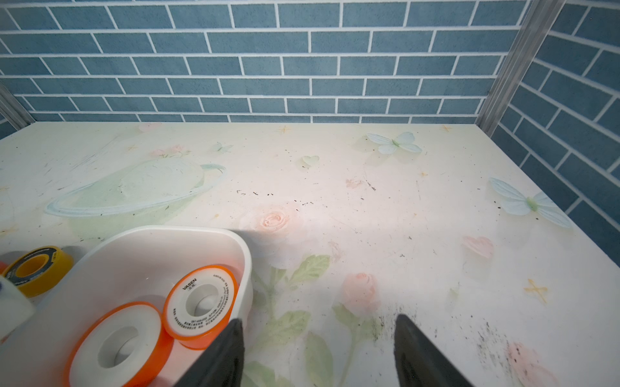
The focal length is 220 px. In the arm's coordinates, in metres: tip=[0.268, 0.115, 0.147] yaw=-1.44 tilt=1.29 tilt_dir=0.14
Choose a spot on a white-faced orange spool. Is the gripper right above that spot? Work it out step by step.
White-faced orange spool: pixel (201, 297)
Spot straight below the gripper: below the picture
Gap right in the picture ≈ -0.125 m
Gap up in the picture ≈ 0.069 m
Picture right, in the arm's axes = (cos(yaw), sin(yaw)) = (cos(-1.44), sin(-1.44)) = (0.130, -0.991)
Picture up, in the arm's axes = (-sin(yaw), cos(yaw)) = (0.991, 0.130)
Move = gap right × picture right + gap up × picture up = -0.125 × (0.130, -0.991) + 0.069 × (0.991, 0.130) = (0.052, 0.133) m
Target = tip + move = (0.268, 0.115) + (0.052, 0.133) = (0.320, 0.248) m
Distance to move = √(0.052² + 0.133²) = 0.143 m
Lined up (within 0.02 m)? 0.143 ≥ 0.02, so no
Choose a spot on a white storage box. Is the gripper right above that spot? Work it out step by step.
White storage box: pixel (132, 269)
Spot straight below the gripper: below the picture
Gap right in the picture ≈ -0.212 m
Gap up in the picture ≈ 0.096 m
Picture right, in the arm's axes = (cos(yaw), sin(yaw)) = (cos(-1.44), sin(-1.44)) = (0.130, -0.991)
Picture up, in the arm's axes = (-sin(yaw), cos(yaw)) = (0.991, 0.130)
Move = gap right × picture right + gap up × picture up = -0.212 × (0.130, -0.991) + 0.096 × (0.991, 0.130) = (0.068, 0.223) m
Target = tip + move = (0.268, 0.115) + (0.068, 0.223) = (0.336, 0.338) m
Distance to move = √(0.068² + 0.223²) = 0.233 m
Lined up (within 0.02 m)? 0.233 ≥ 0.02, so no
